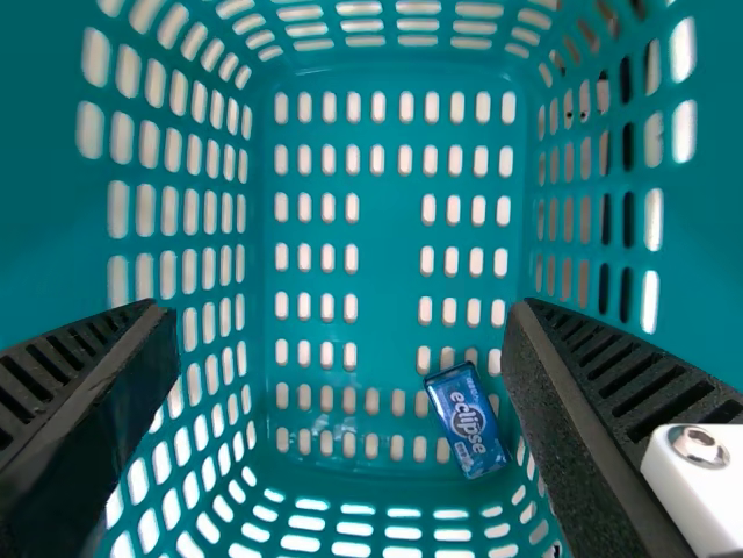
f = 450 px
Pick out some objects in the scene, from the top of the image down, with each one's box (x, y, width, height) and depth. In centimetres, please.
- teal plastic basket: [0, 0, 743, 558]; 33.9 cm
- blue eclipse mint tin: [424, 362, 84, 117]; 32.4 cm

